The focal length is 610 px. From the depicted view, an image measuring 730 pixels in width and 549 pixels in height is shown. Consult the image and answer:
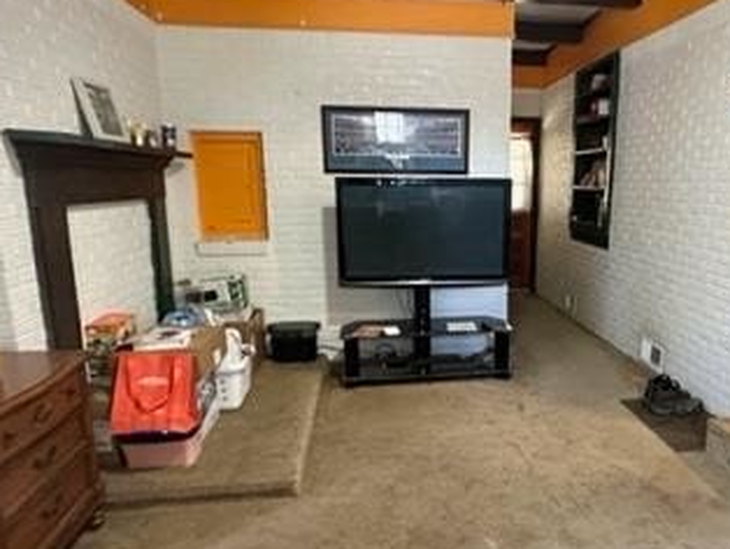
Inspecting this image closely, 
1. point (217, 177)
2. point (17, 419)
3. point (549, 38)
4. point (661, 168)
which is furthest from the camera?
point (549, 38)

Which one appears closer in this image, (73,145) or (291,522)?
(291,522)

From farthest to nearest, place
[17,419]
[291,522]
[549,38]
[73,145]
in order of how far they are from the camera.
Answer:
[549,38], [73,145], [291,522], [17,419]

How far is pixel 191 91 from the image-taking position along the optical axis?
4586 millimetres

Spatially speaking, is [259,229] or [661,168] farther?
[259,229]

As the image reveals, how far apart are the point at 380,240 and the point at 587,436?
1.84 m

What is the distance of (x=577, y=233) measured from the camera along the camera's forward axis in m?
5.59

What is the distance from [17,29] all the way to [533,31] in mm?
4234

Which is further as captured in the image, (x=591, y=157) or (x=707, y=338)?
(x=591, y=157)

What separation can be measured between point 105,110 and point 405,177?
185cm

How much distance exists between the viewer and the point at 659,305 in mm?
3899

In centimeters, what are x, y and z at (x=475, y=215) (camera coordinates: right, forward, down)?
(77, 407, -39)

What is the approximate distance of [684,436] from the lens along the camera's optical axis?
300cm

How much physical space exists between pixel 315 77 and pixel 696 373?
10.6ft

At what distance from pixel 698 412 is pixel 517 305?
124 inches

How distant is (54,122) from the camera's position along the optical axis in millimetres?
3134

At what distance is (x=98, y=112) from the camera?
11.6 ft

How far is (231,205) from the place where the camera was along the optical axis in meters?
4.75

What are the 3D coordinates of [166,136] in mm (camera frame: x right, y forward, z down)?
(-1255, 4432, -894)

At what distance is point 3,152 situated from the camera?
2664 millimetres

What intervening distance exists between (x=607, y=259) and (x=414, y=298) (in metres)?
1.78

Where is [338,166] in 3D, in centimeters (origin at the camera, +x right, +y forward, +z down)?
(-14, 461, -76)

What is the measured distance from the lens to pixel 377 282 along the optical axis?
13.6 ft
